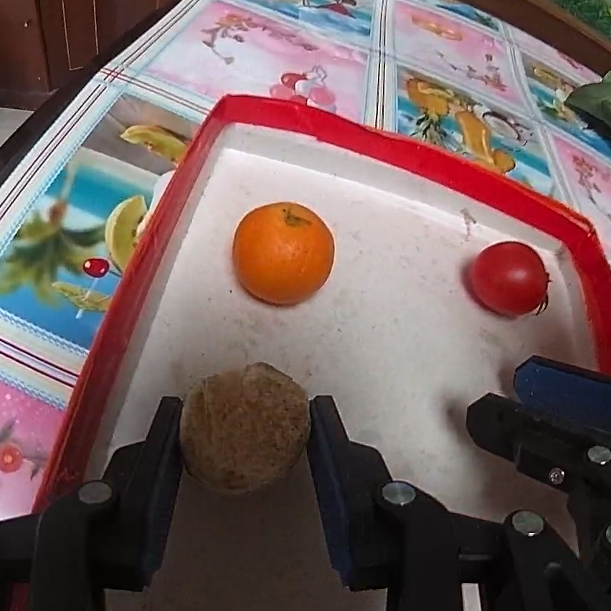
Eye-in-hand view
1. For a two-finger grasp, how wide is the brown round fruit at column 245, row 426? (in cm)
About 3.1 centimeters
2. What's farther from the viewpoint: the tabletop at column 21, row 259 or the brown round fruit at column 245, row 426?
The tabletop
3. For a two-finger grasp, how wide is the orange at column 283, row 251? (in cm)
About 3.4 centimeters
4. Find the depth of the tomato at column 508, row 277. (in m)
About 0.150 meters
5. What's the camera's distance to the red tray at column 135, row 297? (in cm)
About 12.9 centimeters
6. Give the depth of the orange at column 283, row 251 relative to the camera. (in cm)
About 13.8 centimeters
